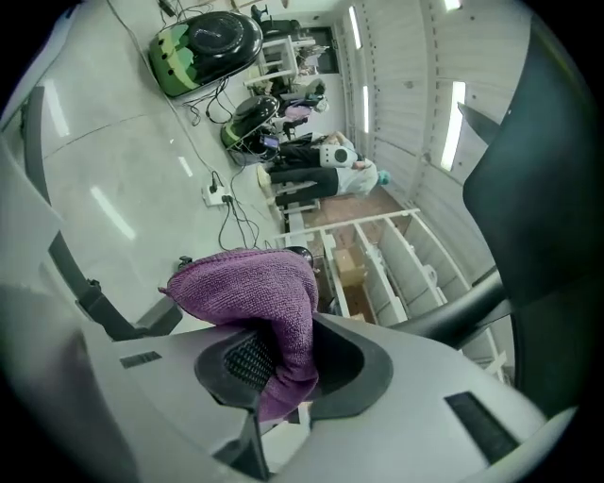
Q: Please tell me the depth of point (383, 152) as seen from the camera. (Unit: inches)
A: approximately 127.0 in
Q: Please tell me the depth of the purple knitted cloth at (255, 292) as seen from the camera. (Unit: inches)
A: approximately 2.5 in
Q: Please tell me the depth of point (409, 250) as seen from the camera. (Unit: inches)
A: approximately 50.6 in
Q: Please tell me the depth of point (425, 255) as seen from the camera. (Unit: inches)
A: approximately 59.3 in
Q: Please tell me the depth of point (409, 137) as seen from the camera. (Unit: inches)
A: approximately 86.4 in
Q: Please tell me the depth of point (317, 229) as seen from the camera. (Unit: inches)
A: approximately 66.0 in
